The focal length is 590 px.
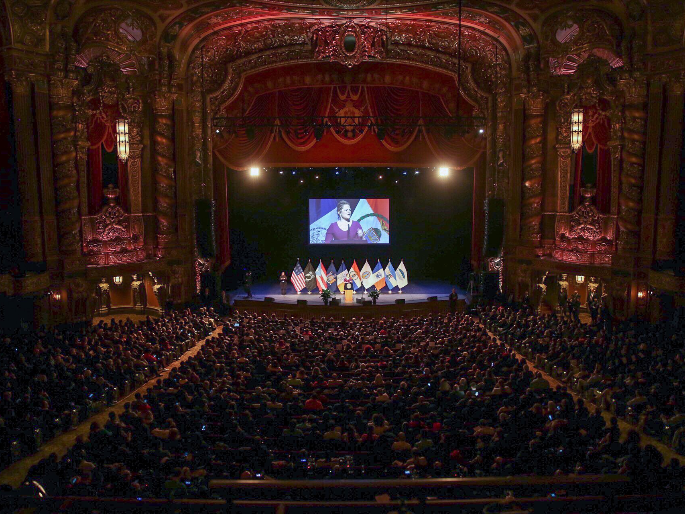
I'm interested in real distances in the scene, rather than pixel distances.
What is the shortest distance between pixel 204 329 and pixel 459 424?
11.7 m

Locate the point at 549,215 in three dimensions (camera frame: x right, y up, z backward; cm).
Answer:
(828, 167, -2327)

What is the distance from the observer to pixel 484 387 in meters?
12.7

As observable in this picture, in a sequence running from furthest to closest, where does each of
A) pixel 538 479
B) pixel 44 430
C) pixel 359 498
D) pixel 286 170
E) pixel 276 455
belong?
pixel 286 170 > pixel 44 430 > pixel 276 455 > pixel 359 498 > pixel 538 479

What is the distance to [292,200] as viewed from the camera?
30.3 meters

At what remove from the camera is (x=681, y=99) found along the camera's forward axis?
728 inches

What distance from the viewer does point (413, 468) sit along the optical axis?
8.70 meters

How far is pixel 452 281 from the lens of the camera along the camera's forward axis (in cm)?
2973

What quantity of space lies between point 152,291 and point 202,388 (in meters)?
13.2

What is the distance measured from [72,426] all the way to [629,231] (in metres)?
17.9

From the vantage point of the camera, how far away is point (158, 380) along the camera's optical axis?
519 inches

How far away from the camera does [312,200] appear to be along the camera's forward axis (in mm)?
29506

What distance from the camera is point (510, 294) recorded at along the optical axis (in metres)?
24.2

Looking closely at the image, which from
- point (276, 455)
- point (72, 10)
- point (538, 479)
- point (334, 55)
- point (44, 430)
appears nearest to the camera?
point (538, 479)

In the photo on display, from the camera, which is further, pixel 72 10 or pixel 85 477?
pixel 72 10

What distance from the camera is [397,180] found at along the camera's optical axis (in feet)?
98.4

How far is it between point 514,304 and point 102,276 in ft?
51.8

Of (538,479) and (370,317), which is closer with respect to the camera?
(538,479)

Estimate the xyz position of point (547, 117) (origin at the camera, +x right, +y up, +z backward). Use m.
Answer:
(8.10, 5.53, -23.05)

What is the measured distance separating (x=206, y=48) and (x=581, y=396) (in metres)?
19.4

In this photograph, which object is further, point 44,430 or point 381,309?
point 381,309

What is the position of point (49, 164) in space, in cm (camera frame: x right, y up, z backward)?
(-990, 313, -1994)

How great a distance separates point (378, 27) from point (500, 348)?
47.4 feet
